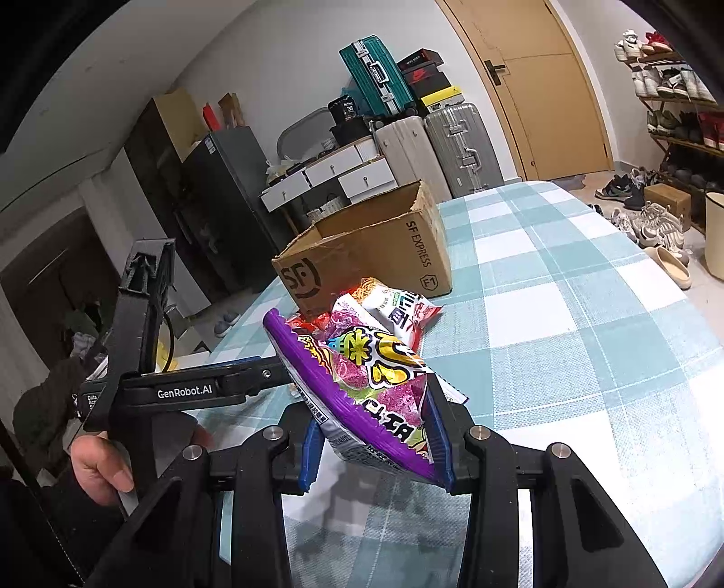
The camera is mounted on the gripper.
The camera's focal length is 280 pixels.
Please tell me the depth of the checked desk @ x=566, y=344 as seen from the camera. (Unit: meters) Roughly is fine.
0.18 meters
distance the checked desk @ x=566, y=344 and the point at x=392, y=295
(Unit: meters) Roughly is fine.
0.15 meters
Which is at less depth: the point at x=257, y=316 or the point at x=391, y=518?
The point at x=391, y=518
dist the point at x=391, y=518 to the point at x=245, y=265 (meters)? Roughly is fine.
2.73 meters
